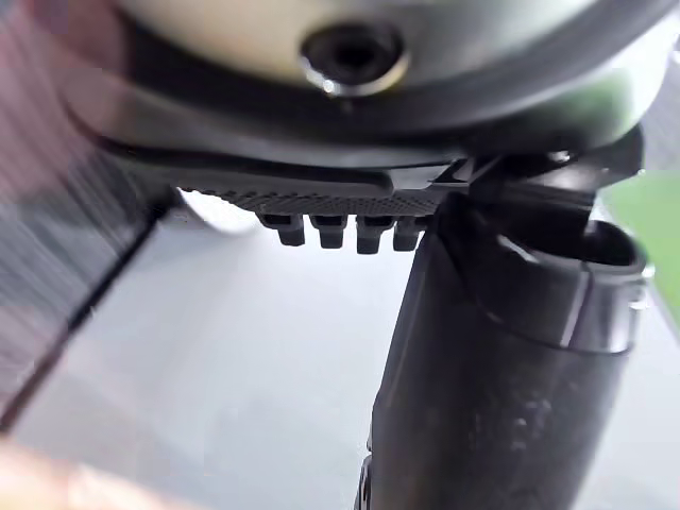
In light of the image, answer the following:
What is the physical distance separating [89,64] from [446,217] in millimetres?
60

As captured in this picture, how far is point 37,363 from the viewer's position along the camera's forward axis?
0.750 m

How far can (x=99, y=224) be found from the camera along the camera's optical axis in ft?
2.971

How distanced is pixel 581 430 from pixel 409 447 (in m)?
0.030

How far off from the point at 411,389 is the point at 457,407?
1.0 centimetres

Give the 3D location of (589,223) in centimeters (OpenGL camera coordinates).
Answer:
(3.9, 0.8, -5.2)

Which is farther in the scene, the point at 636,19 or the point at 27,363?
the point at 27,363

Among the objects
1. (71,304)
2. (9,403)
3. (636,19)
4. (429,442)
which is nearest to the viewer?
(636,19)

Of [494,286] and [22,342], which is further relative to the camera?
[22,342]

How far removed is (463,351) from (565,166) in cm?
3.3

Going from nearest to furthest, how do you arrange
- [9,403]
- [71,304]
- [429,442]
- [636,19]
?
[636,19], [429,442], [9,403], [71,304]

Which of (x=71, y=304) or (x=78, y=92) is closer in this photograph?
(x=78, y=92)

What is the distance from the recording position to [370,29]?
0.130 ft

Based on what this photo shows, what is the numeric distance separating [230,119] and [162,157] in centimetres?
1.9

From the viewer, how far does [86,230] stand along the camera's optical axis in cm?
86.6

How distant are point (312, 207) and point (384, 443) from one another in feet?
0.202

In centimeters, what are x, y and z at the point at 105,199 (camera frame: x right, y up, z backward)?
(-72.6, 22.1, -92.3)

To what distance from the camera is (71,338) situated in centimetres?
80.7

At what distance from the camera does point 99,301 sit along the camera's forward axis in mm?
877

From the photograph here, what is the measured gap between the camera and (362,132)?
48 mm

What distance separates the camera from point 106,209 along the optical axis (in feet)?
3.048

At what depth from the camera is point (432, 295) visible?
6.0 cm

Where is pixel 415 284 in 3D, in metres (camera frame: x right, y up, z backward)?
(0.013, -0.002, -0.068)
